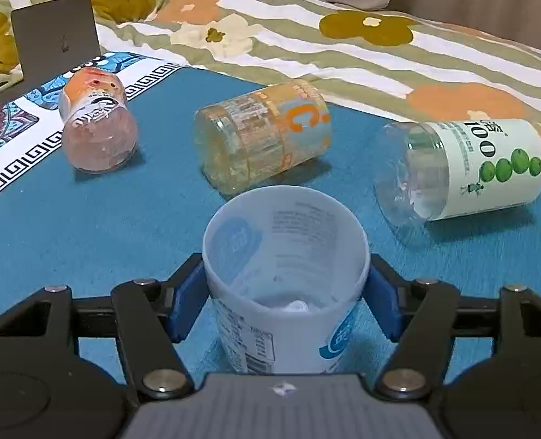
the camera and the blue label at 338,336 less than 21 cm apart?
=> Yes
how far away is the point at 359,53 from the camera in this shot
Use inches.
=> Roughly 34.6 in from the viewpoint.
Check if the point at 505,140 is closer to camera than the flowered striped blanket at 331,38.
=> Yes
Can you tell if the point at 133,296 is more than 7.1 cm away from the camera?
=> Yes
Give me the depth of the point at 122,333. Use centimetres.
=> Looks like 7.6 cm.
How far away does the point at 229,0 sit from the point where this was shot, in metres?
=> It's about 1.132 m away.
